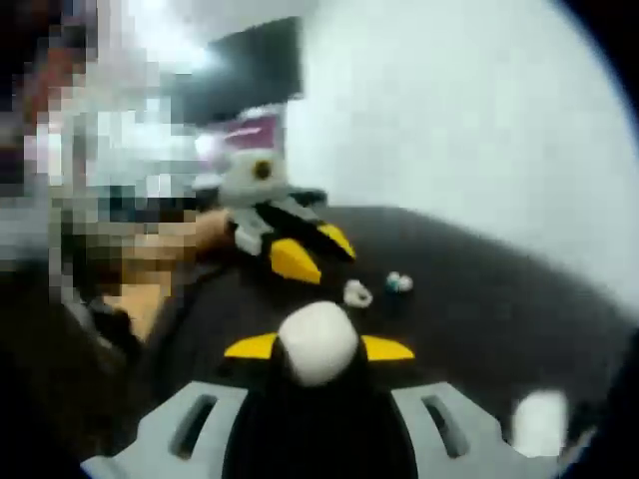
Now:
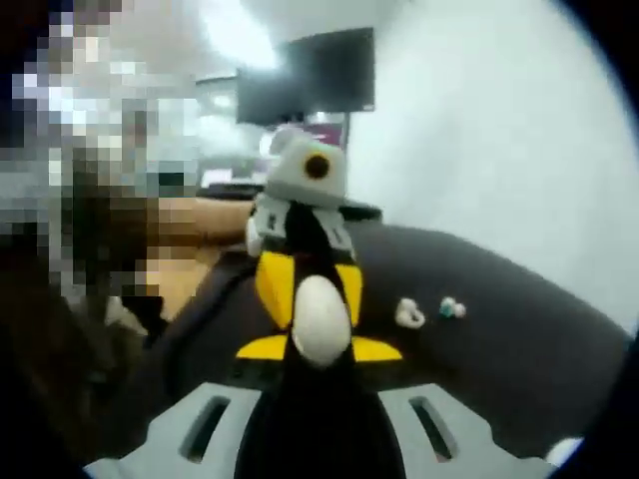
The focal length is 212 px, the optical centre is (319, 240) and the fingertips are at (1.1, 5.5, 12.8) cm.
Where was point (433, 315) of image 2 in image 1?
[380, 292]
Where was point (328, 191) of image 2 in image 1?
[275, 186]
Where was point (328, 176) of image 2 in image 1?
[272, 174]
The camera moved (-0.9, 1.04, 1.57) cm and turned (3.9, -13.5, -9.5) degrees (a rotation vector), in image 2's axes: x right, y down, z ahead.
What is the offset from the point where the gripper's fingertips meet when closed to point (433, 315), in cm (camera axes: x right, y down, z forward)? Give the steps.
In image 1: (380, 292)
Lens distortion: too large to triangulate
Estimated depth ≈ 18.0 cm
Right of the camera ≈ 11.4 cm
Down from the camera ≈ 7.5 cm
From the fingertips = (right, down, depth) - fingertips = (11.4, 7.5, 18.0) - (1.1, 5.5, 12.8) = (10.3, 2.0, 5.2) cm
Is that point where the fingertips would close? no
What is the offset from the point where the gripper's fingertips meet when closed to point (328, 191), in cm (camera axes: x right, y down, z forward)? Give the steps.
In image 1: (275, 186)
Lens distortion: small
Without the rotation = (275, 186) rotated by (-3.9, 13.5, 9.5) degrees = (334, 200)
Disparity in y = 200 - 191 = 9 px, too small to triangulate
Estimated depth ≈ 19.7 cm
Right of the camera ≈ 0.9 cm
Down from the camera ≈ -4.7 cm
From the fingertips = (right, down, depth) - fingertips = (0.9, -4.7, 19.7) - (1.1, 5.5, 12.8) = (-0.2, -10.2, 6.9) cm
Is that point where the fingertips would close? no
